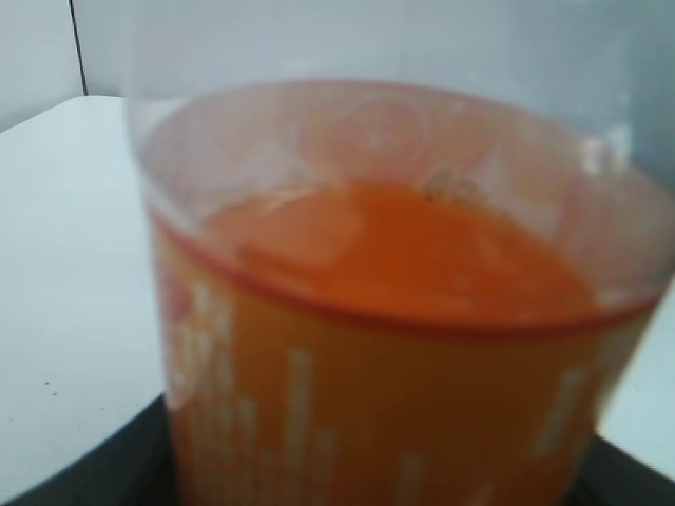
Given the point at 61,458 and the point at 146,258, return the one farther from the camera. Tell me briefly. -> The point at 146,258 is more distant.
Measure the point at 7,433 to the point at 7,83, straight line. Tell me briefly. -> Looks like 477 mm.
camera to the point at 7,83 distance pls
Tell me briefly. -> About 552 mm.
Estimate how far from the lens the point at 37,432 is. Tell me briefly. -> 204 mm.
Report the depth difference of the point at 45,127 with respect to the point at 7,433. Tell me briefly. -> by 340 mm
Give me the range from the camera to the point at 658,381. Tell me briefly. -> 262 mm.
